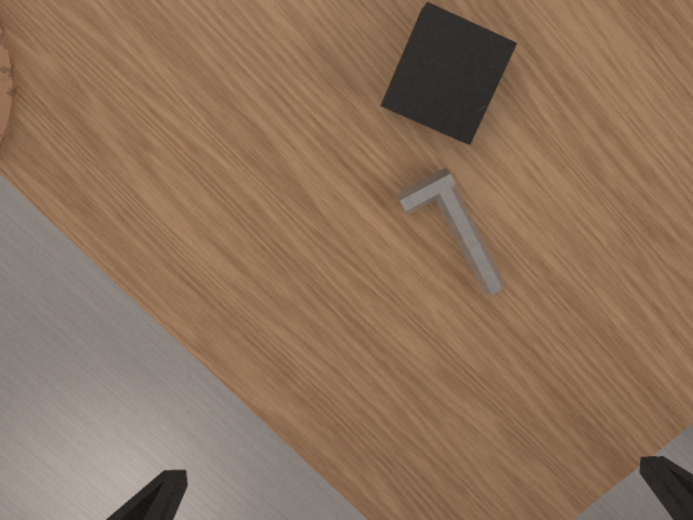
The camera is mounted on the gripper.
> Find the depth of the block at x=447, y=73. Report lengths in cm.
23.0
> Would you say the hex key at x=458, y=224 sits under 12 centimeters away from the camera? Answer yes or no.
no
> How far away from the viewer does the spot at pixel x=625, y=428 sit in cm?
27.8
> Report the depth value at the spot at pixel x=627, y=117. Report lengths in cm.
25.1
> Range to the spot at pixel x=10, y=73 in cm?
24.4
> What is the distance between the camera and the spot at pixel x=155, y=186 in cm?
25.7
